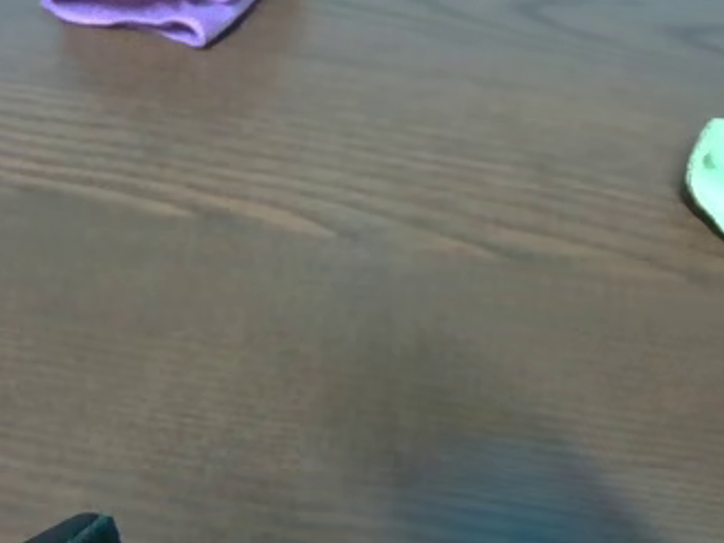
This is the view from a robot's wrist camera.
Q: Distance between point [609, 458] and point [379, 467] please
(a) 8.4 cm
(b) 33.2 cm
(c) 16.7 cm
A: (a)
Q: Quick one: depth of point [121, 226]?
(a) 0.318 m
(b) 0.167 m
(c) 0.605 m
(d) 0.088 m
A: (a)
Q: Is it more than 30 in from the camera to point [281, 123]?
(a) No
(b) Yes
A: (a)
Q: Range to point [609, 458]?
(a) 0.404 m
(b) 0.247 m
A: (b)
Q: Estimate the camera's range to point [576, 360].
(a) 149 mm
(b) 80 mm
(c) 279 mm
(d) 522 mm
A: (c)
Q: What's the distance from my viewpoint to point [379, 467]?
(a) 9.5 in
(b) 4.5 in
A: (a)
